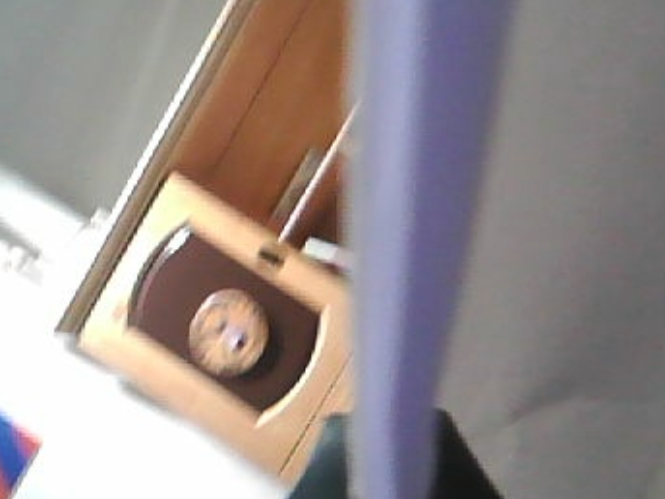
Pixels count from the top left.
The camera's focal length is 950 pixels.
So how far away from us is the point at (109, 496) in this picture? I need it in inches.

Around 78.2 inches.

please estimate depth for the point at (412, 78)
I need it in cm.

It's 8.3 centimeters away.

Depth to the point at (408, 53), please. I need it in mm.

The depth is 84 millimeters.

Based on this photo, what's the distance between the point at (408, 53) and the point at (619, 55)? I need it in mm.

That's roughly 392 millimeters.

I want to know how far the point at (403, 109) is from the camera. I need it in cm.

The point at (403, 109) sits about 8.2 centimeters away.

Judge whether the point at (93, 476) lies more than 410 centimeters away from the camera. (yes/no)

No

